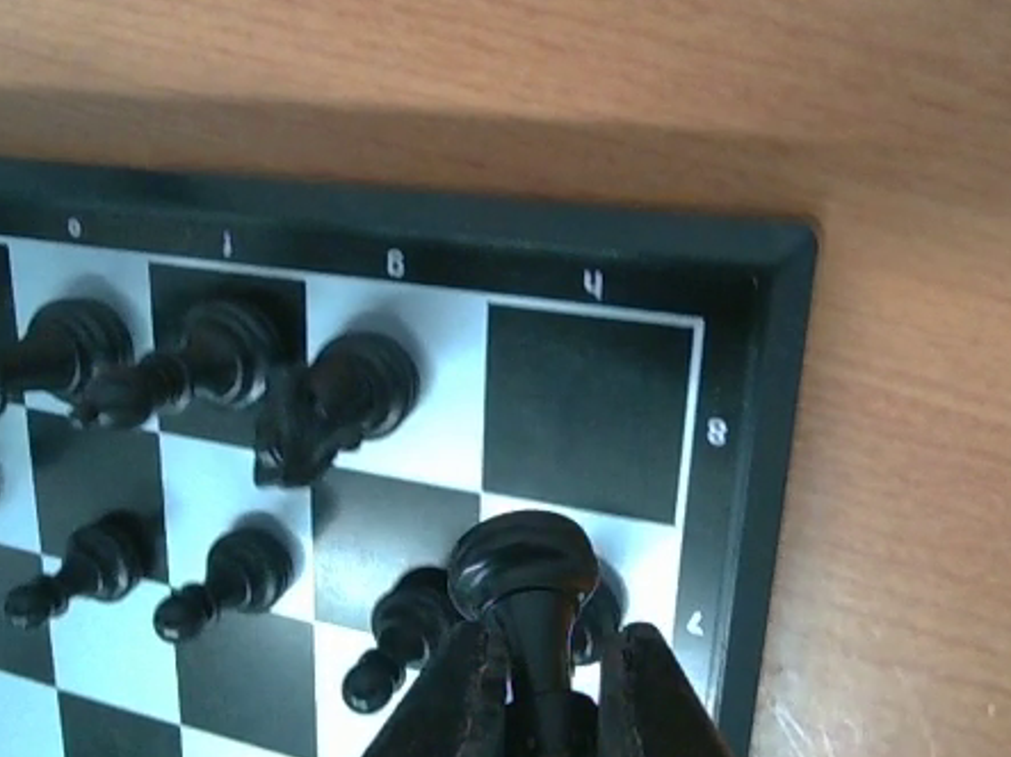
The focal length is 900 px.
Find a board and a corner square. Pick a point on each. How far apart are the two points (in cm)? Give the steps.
Board: at (610, 352), depth ≈ 13.2 cm
Corner square: at (585, 391), depth ≈ 13.5 cm
Offset across the image ≈ 0.7 cm
Depth offset = 13.5 − 13.2 = 0.3 cm
Distance = √(offset across the image² + depth offset²) = √(0.7² + 0.3²) = 0.8 cm
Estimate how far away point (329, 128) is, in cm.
15.6
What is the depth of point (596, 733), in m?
0.088
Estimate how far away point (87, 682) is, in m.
0.185
